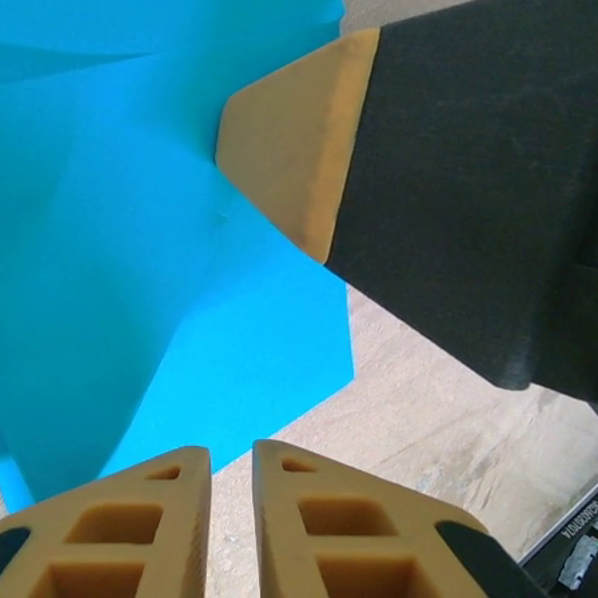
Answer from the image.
Is the paper at x=95, y=224 less than 8cm from where the fingers end? (Y/N) -> Y.
